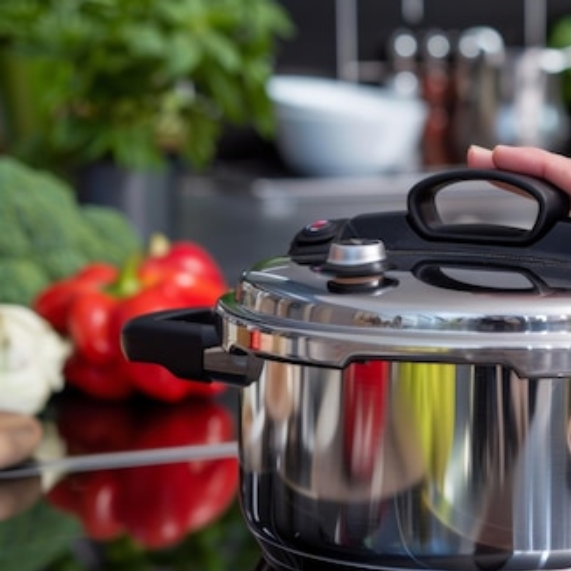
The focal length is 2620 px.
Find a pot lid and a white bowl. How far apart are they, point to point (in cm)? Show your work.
Pot lid: pixel (477, 289), depth ≈ 126.2 cm
White bowl: pixel (345, 126), depth ≈ 306.0 cm
Offset in the image plane ≈ 28.6 cm
Depth offset = 306.0 - 126.2 = 179.8 cm
Total distance = sqrt(offset in the image plane^2 + depth offset^2) = sqrt(28.6^2 + 179.8^2) = 182.1 cm
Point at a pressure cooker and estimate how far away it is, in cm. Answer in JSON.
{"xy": [480, 396], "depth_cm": 124.4}
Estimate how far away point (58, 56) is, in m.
2.445
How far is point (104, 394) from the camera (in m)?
1.848
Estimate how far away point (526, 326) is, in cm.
123.8
